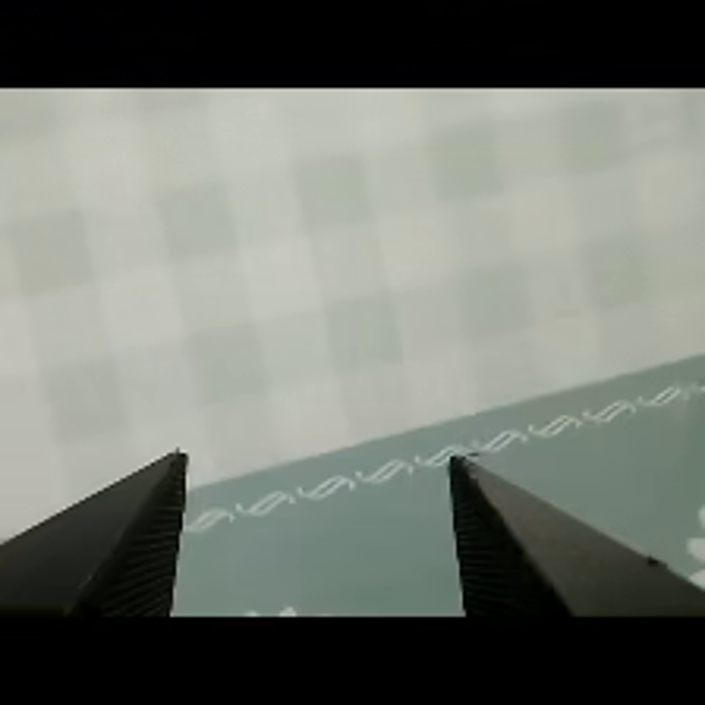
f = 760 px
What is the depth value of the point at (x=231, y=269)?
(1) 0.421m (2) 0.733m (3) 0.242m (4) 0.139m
(1)
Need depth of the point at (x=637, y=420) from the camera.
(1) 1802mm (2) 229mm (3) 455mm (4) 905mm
(3)
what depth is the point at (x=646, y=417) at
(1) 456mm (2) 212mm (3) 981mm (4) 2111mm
(1)
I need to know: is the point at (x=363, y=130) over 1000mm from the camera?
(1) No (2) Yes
(1)
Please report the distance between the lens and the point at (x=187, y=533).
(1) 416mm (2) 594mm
(1)
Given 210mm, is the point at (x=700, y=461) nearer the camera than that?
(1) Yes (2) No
(2)
